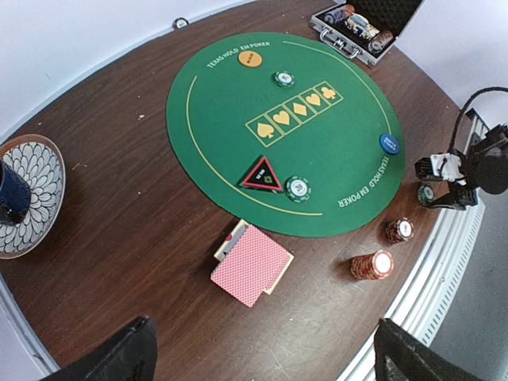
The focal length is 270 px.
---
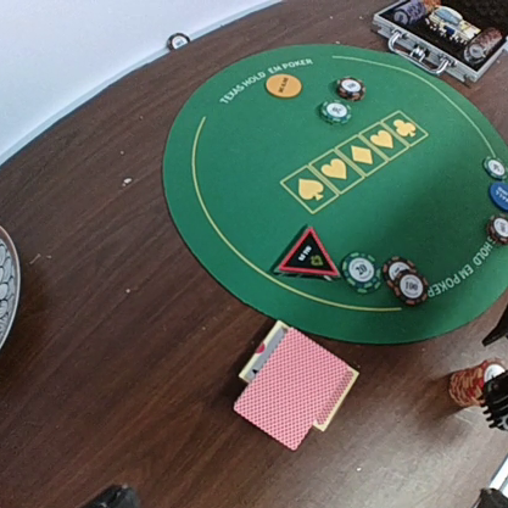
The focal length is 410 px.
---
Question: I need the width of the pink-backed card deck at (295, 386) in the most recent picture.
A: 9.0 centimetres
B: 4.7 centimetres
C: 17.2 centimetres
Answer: A: 9.0 centimetres

